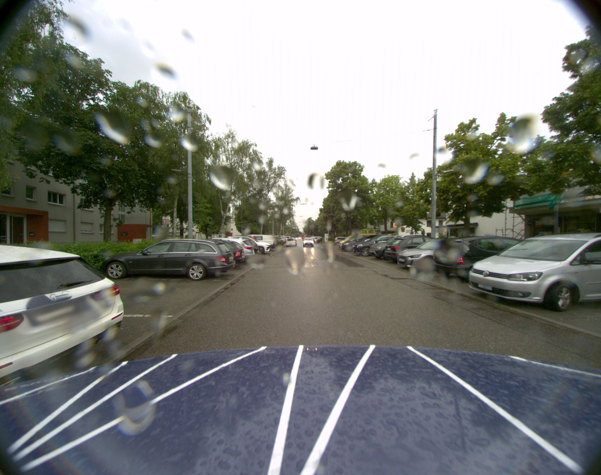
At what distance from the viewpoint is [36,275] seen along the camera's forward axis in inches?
88.1

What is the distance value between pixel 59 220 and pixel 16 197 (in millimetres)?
4472

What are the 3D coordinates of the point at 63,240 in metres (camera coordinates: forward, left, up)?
(21.11, 23.86, -0.08)

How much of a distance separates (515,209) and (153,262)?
2819 cm

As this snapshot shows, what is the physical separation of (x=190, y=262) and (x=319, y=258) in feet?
34.1

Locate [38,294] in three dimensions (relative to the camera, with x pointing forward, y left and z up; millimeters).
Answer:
(2217, 2765, -572)

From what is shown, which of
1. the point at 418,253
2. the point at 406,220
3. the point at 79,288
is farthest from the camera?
the point at 406,220

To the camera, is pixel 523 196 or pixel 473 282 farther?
pixel 523 196

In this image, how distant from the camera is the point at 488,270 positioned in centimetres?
549

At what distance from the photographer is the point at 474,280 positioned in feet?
18.2

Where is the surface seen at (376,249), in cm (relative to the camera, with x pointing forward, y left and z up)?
(1465, -518, -64)

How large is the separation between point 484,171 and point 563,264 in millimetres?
13976

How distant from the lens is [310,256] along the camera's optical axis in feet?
57.6

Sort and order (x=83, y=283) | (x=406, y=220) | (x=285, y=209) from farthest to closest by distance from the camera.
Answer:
(x=285, y=209) > (x=406, y=220) > (x=83, y=283)

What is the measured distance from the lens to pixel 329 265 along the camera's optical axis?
12.4m

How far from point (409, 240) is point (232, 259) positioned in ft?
32.1

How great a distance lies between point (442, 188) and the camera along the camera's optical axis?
54.6ft

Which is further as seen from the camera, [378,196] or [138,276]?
[378,196]

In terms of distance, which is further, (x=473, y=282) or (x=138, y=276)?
(x=138, y=276)

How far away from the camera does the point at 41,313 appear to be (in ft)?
6.89

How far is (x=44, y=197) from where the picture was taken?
19.2 meters

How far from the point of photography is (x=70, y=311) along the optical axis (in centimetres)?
232

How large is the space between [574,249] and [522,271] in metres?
1.21
